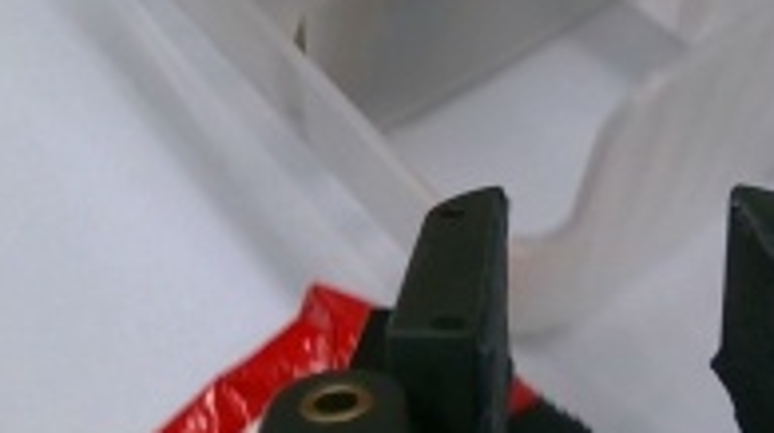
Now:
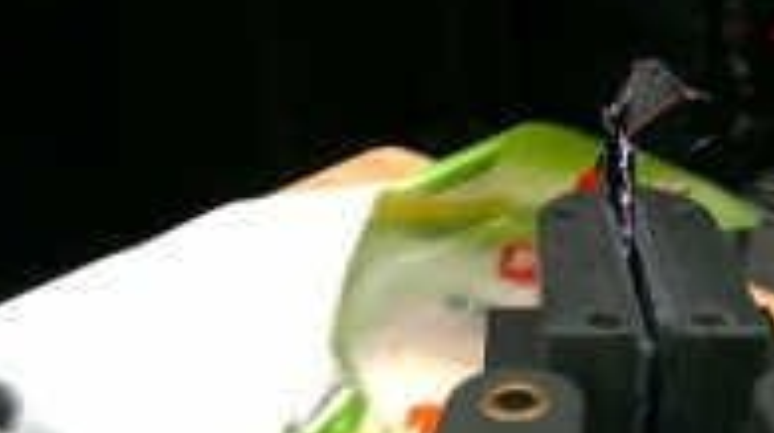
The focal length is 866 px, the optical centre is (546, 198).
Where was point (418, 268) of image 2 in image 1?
out of view
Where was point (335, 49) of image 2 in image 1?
out of view
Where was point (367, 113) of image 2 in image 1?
out of view
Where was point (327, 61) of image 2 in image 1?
out of view
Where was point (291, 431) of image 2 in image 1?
out of view
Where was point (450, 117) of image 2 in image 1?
out of view
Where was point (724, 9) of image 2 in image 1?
out of view
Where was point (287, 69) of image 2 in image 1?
out of view
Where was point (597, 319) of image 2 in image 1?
on the gripper
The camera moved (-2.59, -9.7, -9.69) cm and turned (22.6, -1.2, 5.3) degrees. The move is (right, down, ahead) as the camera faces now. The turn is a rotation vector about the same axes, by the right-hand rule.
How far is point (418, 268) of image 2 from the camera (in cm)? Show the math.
In image 1: out of view, so can't triangulate
Estimated depth ~ 33.5 cm
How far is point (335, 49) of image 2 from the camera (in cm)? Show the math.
In image 1: out of view, so can't triangulate
Estimated depth ~ 156.9 cm
